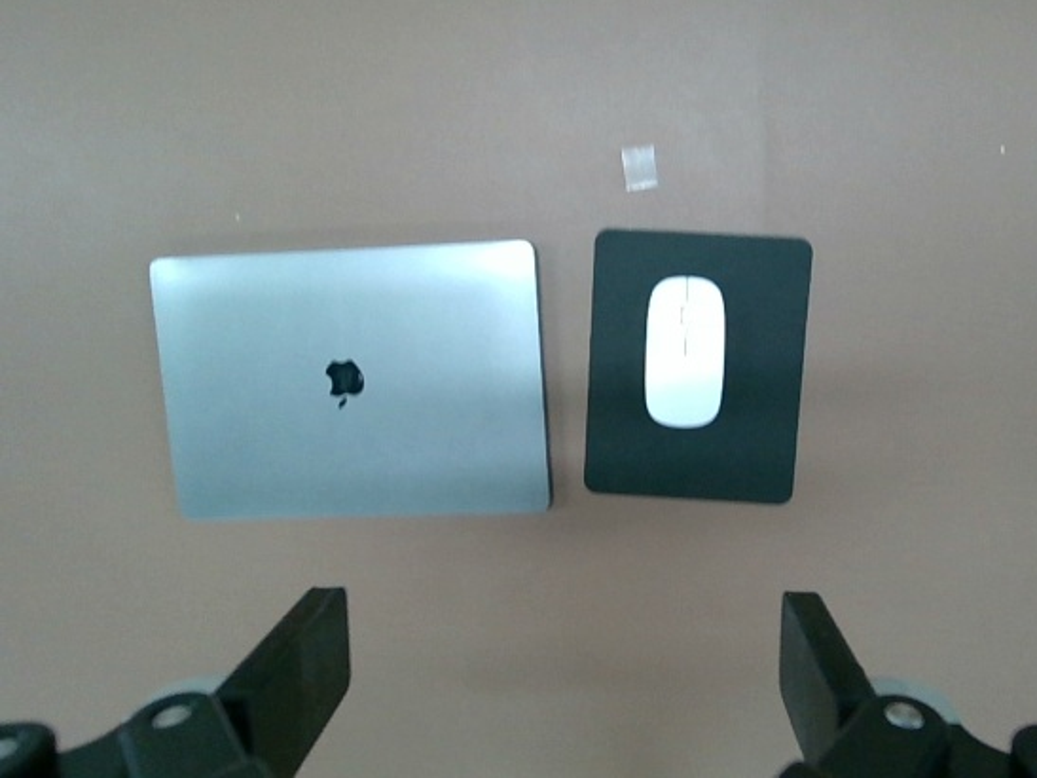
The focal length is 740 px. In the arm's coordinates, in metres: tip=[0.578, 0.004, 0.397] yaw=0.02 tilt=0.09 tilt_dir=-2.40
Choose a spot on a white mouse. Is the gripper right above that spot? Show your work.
White mouse: at (685, 331)
Going straight down, the gripper lands at: (634, 334)
Error right in the picture ≈ 0.039 m
Error up in the picture ≈ 0.001 m
Picture right, in the arm's axes = (cos(yaw), sin(yaw)) = (cos(0.02), sin(0.02)) = (1.000, 0.020)
Picture up, in the arm's axes = (-sin(yaw), cos(yaw)) = (-0.020, 1.000)
Move = error right * picture right + error up * picture up = 0.039 * (1.000, 0.020) + 0.001 * (-0.020, 1.000) = (0.039, 0.002) m
Goal = tip + move = (0.578, 0.004) + (0.039, 0.002) = (0.617, 0.006) m
Distance to move = sqrt(0.039^2 + 0.002^2) = 0.039 m
Lined up (within 0.02 m)? 0.039 >= 0.02, so no
